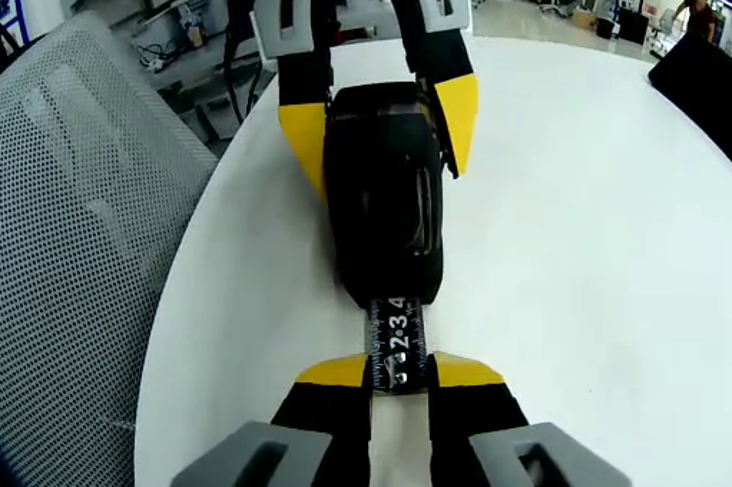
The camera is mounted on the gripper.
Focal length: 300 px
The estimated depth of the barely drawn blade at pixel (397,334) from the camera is 5 inches.
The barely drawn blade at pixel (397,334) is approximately 1 inch in width.
